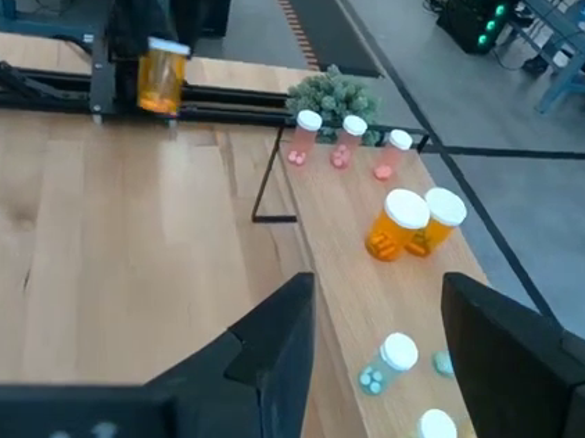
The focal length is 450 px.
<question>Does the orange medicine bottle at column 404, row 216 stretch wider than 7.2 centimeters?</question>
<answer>Nope.</answer>
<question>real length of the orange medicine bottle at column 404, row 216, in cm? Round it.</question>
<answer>Looks like 8 centimeters.</answer>
